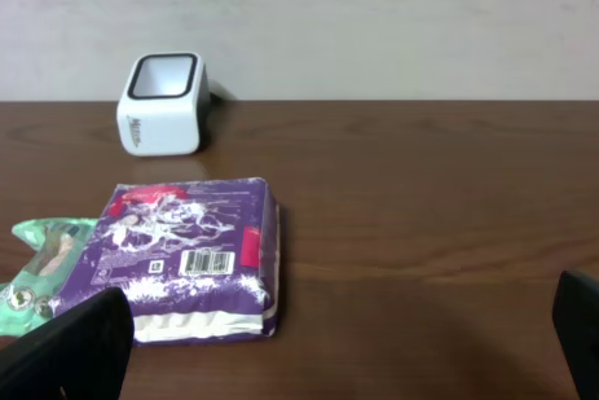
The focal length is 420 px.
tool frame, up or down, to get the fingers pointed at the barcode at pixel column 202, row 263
Down

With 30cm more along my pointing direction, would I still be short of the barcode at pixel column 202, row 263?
Nope

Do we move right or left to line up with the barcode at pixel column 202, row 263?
left

